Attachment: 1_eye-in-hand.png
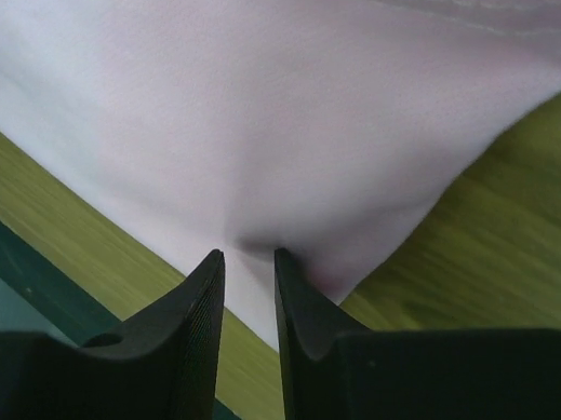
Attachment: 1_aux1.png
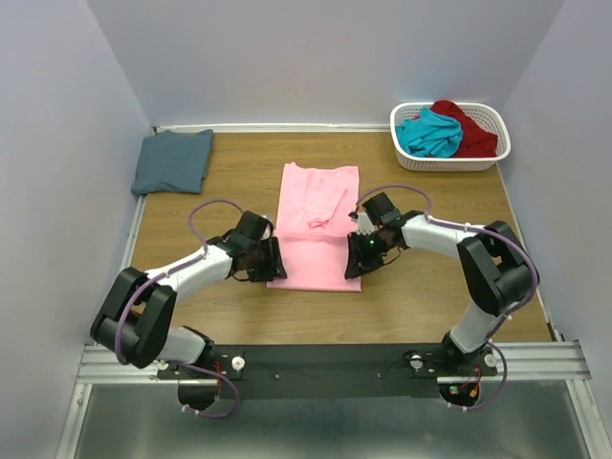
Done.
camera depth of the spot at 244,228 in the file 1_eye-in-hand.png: 0.147 m
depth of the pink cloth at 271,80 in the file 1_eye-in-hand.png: 0.107 m
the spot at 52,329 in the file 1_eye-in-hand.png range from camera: 0.413 m
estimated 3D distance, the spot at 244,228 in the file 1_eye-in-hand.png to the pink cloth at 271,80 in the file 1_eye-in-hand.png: 0.057 m
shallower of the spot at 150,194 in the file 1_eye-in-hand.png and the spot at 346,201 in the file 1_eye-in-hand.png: the spot at 346,201 in the file 1_eye-in-hand.png
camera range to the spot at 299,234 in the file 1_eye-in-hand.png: 0.132 m
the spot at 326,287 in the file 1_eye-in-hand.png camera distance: 0.144 m
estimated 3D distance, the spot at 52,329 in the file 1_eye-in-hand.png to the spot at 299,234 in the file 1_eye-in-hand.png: 0.380 m
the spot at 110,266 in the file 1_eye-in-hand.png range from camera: 0.251 m
